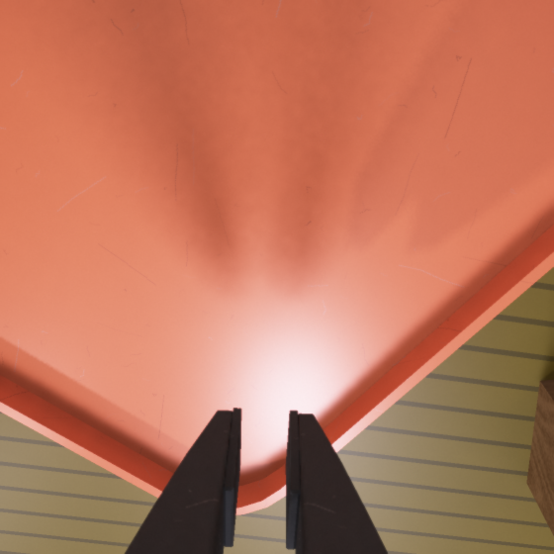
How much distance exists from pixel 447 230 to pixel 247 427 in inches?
3.05

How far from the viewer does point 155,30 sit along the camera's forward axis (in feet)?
0.357

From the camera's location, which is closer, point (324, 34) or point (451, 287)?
point (324, 34)

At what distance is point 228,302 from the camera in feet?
0.448

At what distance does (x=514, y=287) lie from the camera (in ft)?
0.410

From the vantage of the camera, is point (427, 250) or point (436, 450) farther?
point (436, 450)

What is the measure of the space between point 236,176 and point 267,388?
0.060m

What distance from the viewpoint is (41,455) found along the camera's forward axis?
6.47 inches

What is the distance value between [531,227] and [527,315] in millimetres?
26

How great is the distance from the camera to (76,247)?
0.130 meters

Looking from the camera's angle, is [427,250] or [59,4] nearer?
[59,4]

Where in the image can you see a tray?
(259,213)

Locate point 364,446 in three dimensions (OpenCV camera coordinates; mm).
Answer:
(26, 50, 162)

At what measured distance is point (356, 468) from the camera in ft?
0.543

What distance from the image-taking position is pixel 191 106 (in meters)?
0.115

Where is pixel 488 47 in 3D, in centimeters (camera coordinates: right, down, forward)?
(4.3, -4.6, 11.0)

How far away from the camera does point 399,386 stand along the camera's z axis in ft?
0.452
